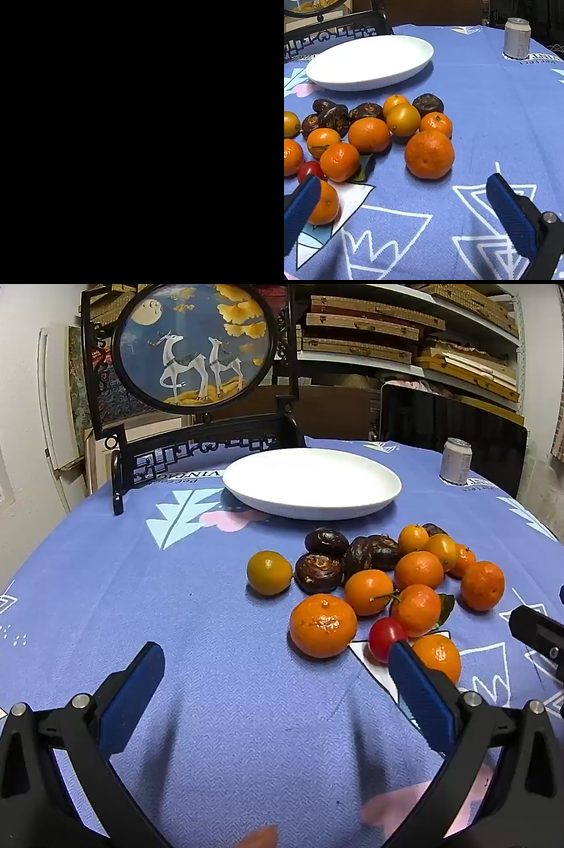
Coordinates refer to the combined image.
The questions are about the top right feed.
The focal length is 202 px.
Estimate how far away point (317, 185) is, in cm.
10.4
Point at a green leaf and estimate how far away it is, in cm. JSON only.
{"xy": [363, 168], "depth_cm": 18.8}
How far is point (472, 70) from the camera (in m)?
0.37
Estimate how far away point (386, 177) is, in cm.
19.6
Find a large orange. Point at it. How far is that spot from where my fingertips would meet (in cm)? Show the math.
Where the fingertips would meet: pixel (404, 172), depth ~ 12.9 cm
Large orange: pixel (429, 155), depth ~ 17.0 cm
Forward = object depth - fingertip depth = 17.0 - 12.9 = 4.1 cm
Right of the fingertips ~ 2.2 cm
Down from the fingertips ~ -0.4 cm
Total distance = sqrt(forward**2 + right**2 + down**2) = sqrt(4.1**2 + 2.2**2 + (-0.4)**2) = 4.7 cm
